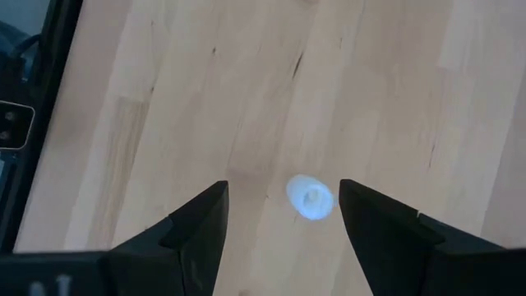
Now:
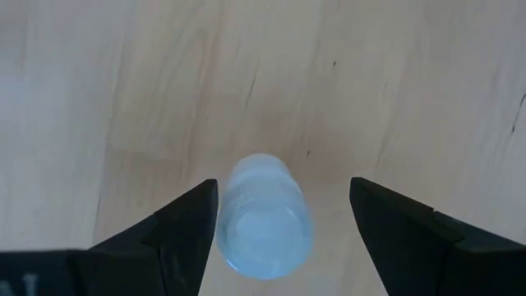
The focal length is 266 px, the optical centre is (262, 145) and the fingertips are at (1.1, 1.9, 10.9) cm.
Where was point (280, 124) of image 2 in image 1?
[315, 158]
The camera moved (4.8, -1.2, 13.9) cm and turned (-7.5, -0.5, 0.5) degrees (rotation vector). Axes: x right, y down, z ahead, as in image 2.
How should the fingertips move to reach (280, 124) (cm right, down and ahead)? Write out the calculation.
Same point in image 1: (315, 158)
Lens distortion: small
Corrected for the turn = (315, 158) rotated by (7.5, 0.5, -0.5) degrees = (318, 123)
Shift in x = 318 - 280 = 38 px
Pixels from centre = 318 - 262 = 56 px
Depth = (focal length * move right - pixels from centre * move ahead) / shift = (266 * 4.8 - 56 * 13.9) / 38 = (1276.8 - 778.4) / 38 = 498.4 / 38 = 13.1 cm
Right of the camera = (x - centre x) * depth / focal length = (280 - 262) * 13.1 / 266 = 0.9 cm
Down from the camera = (y - centre y) * depth / focal length = (124 - 145) * 13.1 / 266 = -1.0 cm
Offset = (right, down, depth) - fingertips = (0.9, -1.0, 13.1) - (1.1, 1.9, 10.9) = (-0.2, -2.9, 2.2) cm
Between the fingers? no
